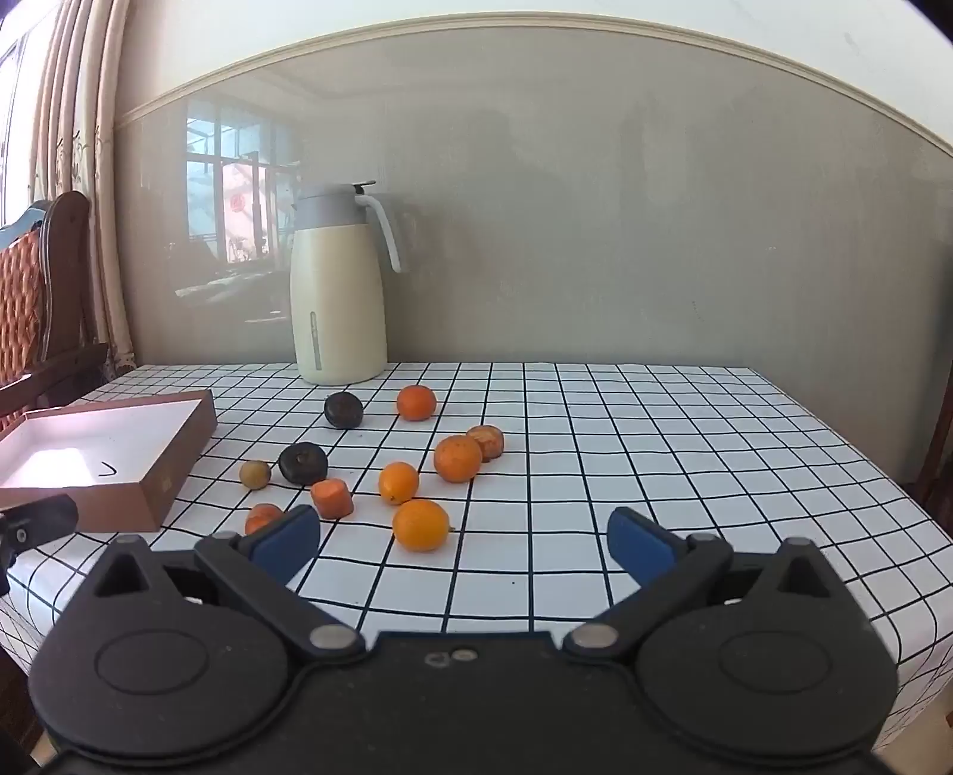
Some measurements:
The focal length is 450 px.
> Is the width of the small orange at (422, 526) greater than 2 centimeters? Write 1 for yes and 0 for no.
1
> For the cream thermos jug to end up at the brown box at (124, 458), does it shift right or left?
left
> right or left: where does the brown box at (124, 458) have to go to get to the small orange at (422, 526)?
right
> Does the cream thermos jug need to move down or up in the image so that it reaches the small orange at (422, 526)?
down
